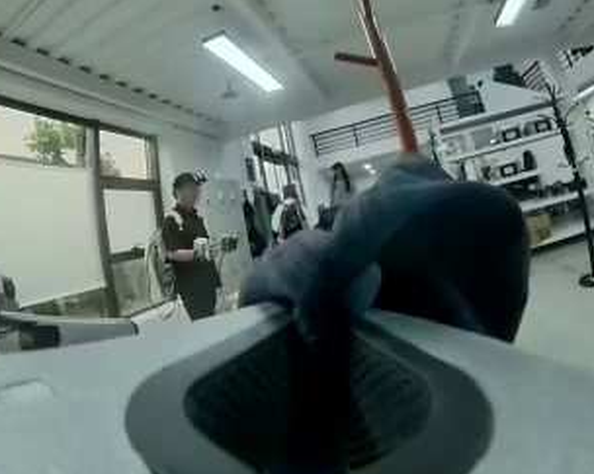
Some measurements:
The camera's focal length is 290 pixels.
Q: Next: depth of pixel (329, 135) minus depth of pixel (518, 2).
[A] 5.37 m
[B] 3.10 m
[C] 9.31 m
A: [B]
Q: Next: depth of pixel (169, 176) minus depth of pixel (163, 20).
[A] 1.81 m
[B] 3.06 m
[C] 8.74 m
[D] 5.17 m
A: [A]
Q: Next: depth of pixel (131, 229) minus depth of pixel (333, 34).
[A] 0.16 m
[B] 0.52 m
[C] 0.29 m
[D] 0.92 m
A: [D]
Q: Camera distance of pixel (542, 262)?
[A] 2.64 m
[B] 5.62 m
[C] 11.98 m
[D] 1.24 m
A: [A]
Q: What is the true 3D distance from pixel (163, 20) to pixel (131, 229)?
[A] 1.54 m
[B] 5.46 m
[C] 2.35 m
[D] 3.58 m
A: [C]
